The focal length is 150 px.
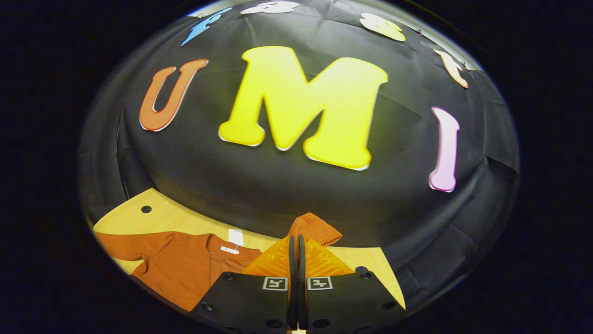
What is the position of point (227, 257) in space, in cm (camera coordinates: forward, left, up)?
(32.3, 20.3, -28.5)

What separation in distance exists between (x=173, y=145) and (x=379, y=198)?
2.064 feet

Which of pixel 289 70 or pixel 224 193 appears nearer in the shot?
pixel 289 70

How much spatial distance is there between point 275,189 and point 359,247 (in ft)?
1.409

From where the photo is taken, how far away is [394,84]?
0.897 feet

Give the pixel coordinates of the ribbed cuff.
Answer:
[312, 229]

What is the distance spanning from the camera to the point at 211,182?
36.2 cm

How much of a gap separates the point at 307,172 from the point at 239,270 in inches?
13.85

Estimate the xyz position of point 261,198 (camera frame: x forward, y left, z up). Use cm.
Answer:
(36.7, 9.3, -8.2)

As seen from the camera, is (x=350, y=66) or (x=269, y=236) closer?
(x=350, y=66)

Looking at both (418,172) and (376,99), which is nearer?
(376,99)

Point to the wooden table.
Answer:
[171, 217]

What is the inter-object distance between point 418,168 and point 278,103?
423 millimetres

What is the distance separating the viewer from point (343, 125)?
0.973 ft

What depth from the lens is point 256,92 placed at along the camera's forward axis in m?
0.284

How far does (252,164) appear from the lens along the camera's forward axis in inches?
13.04

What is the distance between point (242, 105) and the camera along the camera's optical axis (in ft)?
0.963

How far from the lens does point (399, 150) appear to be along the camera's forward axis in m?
0.313

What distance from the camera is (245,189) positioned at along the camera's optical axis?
1.179 ft

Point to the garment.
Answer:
(180, 266)
